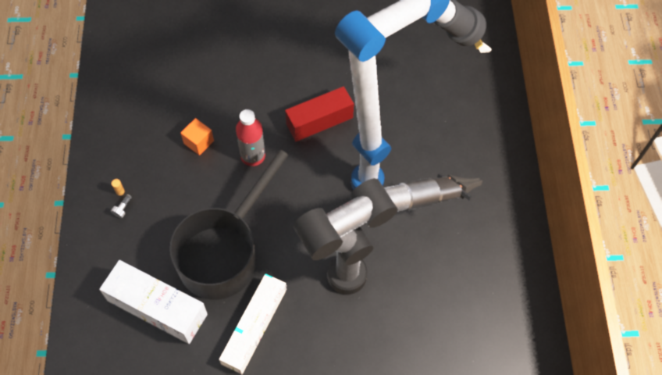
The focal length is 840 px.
distance camera the bolt seen at <121, 207>
(Unit: meters) Return JSON.
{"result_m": 1.83}
Please estimate how far the block seen at <197, 137> lies from the bolt seen at <121, 207>. (Unit: meters) Return JSON.
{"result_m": 0.23}
Is the distance from the camera to the spot at pixel <615, 38> greater than the distance to the block seen at <197, 137>? Return JSON.
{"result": true}
How far back from the lens is the box seen at <253, 324> in meters? Return JSON.
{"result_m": 1.70}
depth of the spot at pixel <245, 316>
(Unit: meters) Return JSON.
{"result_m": 1.70}
